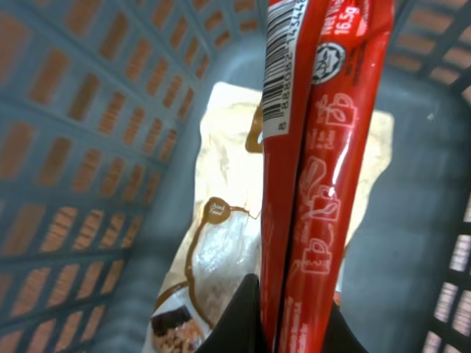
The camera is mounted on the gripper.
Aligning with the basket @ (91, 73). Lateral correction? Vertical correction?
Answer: left: 9.5 cm and up: 4.9 cm
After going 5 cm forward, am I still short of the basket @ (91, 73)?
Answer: yes
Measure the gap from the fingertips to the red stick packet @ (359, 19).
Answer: about 7.5 cm
